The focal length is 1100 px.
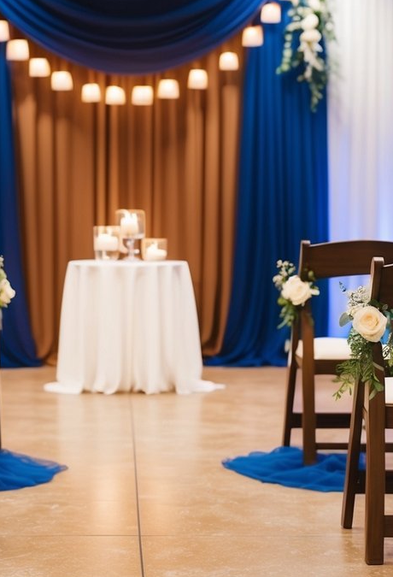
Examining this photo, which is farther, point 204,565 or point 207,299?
point 207,299

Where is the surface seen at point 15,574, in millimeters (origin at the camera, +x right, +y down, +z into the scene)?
(-561, 883, 3440)

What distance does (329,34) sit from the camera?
7622 millimetres

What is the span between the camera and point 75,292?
6365 mm

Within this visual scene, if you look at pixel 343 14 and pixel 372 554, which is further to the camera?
pixel 343 14

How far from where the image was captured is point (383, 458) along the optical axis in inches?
140

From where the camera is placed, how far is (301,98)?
769cm

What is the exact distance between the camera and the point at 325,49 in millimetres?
7682

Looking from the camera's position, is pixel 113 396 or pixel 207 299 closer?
pixel 113 396

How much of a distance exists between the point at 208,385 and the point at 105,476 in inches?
84.4

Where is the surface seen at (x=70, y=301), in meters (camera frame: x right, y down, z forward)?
(-0.74, 0.07, 6.40)

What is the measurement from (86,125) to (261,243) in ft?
4.88

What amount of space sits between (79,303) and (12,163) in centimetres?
164

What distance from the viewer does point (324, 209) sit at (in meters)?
7.74

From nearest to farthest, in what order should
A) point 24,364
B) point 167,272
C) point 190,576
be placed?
point 190,576, point 167,272, point 24,364

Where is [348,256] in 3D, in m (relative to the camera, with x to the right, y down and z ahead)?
(0.64, -0.14, 4.65)

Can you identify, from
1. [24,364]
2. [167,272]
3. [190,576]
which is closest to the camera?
[190,576]

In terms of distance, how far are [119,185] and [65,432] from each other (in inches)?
108

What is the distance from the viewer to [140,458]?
4.96 meters

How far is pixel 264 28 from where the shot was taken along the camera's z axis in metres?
7.71

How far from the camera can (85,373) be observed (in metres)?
6.51

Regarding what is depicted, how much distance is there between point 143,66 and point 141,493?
393 centimetres

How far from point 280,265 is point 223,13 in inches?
123
